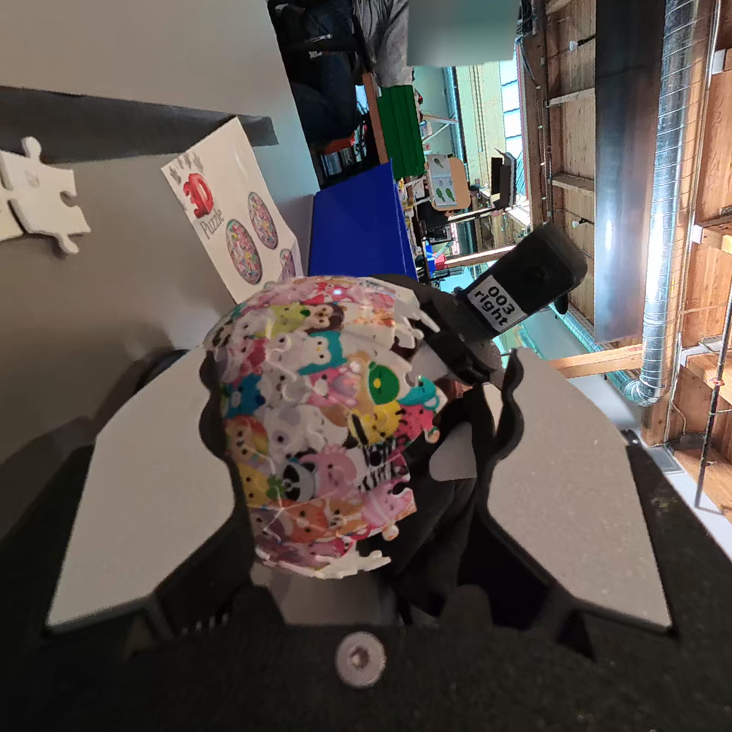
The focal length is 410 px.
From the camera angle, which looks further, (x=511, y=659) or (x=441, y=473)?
(x=441, y=473)

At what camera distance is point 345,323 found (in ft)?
0.459

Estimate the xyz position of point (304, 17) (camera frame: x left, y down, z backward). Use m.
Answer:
(0.256, -1.454, -1.747)

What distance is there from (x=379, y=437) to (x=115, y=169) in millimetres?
168

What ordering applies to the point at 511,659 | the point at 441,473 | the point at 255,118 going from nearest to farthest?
the point at 511,659
the point at 441,473
the point at 255,118

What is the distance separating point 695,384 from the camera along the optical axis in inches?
169.69

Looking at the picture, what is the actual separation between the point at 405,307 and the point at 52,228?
12.8 centimetres

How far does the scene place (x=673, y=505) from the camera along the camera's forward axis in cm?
7.2

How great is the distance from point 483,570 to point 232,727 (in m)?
0.047

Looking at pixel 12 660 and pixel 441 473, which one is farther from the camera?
pixel 441 473

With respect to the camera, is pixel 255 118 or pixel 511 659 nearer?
pixel 511 659

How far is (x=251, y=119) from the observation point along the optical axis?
360 millimetres

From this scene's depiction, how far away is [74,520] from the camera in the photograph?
6.9 centimetres

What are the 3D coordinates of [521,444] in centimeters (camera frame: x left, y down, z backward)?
(-3.3, 1.7, -8.5)

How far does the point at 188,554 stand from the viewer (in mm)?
64

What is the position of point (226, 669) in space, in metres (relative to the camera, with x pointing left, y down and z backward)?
(0.016, 0.036, -0.047)

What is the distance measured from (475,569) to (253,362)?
8.9cm

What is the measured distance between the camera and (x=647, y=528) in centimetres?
6.8

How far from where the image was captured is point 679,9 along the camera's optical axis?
2.757m

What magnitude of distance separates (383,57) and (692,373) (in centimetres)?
446.0

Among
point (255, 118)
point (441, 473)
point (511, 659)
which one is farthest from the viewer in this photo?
point (255, 118)

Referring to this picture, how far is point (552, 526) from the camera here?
6.8cm

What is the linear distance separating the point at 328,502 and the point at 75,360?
10.2 cm
